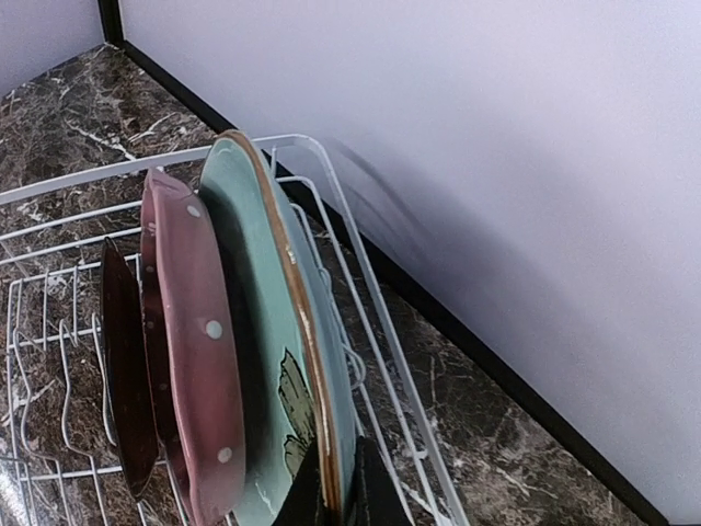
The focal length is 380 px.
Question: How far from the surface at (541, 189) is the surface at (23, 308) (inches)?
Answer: 17.4 inches

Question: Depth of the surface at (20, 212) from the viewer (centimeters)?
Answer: 30.6 centimeters

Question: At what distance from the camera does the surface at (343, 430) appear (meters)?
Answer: 0.067 meters

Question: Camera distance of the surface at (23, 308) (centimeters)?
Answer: 26.3 centimeters

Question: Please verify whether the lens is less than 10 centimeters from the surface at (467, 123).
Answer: no

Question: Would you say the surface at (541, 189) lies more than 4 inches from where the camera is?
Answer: yes

